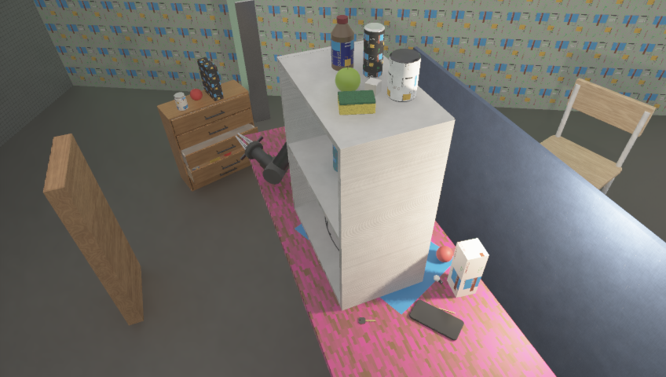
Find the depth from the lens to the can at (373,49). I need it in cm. 110 cm
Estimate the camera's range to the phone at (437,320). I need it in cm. 131 cm
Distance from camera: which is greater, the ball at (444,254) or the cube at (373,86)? the ball
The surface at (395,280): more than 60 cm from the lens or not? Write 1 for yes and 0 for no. 1
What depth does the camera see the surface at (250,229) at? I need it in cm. 278 cm
